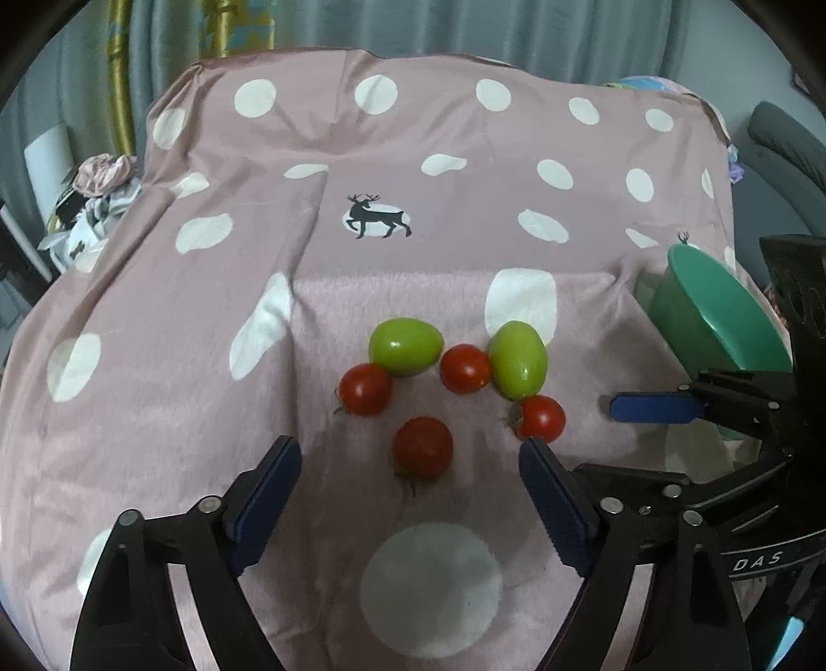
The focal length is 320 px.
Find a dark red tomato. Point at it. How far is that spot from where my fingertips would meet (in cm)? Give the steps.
Where the fingertips would meet: at (410, 435), depth ≈ 13.1 cm
Dark red tomato: at (465, 366), depth ≈ 17.6 cm
Forward = object depth - fingertip depth = 17.6 - 13.1 = 4.5 cm
Right of the fingertips ≈ 3.1 cm
Down from the fingertips ≈ -2.7 cm
Straight-line distance = √(forward² + right² + down²) = √(4.5² + 3.1² + (-2.7)²) = 6.1 cm
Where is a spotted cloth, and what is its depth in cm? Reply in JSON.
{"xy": [210, 334], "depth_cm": 19.2}
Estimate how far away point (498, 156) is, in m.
0.425
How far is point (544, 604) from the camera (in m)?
0.111
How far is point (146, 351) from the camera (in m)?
0.175
